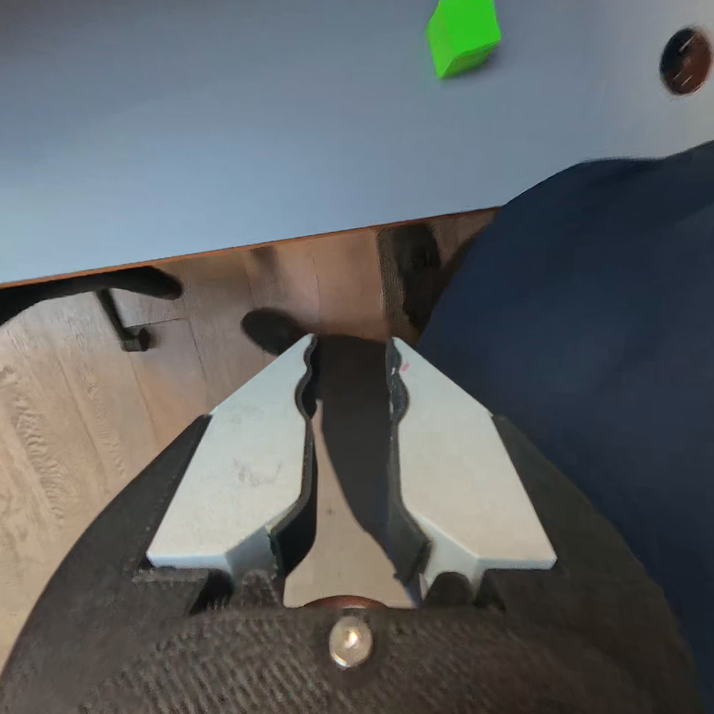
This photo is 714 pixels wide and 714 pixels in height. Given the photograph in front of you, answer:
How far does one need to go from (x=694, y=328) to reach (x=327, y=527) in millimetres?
1172

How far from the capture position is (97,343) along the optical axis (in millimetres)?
948

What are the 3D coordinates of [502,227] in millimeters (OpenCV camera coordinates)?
(87, -76, 232)

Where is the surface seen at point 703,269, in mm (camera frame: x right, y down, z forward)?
(119, -30, 133)

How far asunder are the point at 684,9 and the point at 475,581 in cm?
33.7

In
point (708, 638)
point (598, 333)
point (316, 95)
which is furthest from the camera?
point (316, 95)

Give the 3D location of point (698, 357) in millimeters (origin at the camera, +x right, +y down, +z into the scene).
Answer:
(109, 1, 121)

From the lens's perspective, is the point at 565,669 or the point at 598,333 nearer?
the point at 565,669

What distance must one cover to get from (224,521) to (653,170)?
0.24 metres

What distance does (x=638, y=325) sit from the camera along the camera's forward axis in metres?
0.14

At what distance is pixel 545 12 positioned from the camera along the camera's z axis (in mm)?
223

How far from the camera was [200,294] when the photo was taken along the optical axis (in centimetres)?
94.6

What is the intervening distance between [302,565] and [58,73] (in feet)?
4.15

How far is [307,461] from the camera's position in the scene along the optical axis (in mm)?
80

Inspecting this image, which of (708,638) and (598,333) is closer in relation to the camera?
(708,638)

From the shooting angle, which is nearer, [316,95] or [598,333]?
[598,333]

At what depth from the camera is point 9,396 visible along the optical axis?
3.131ft

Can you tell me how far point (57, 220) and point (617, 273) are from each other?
0.28 meters

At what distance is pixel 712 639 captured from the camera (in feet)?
0.31

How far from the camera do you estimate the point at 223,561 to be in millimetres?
61

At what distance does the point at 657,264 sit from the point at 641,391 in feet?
0.17

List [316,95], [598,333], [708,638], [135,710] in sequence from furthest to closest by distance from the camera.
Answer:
[316,95], [598,333], [708,638], [135,710]

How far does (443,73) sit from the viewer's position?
218 mm
